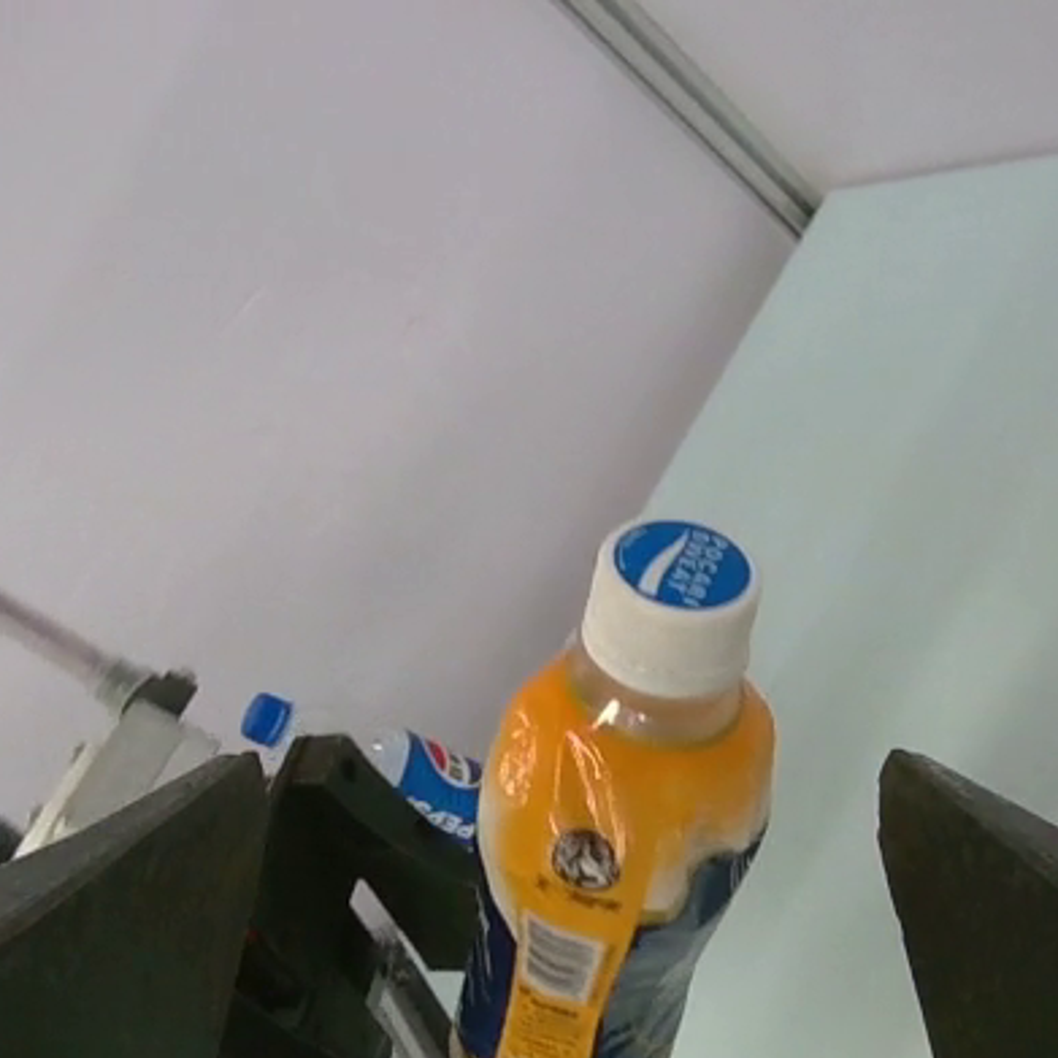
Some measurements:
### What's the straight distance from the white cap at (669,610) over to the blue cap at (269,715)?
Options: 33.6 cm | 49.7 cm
49.7 cm

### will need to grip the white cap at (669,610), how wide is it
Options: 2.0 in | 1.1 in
1.1 in

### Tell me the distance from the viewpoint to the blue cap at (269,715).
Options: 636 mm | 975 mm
636 mm

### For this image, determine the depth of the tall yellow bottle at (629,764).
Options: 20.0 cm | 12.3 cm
20.0 cm

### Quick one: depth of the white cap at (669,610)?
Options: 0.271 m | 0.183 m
0.183 m

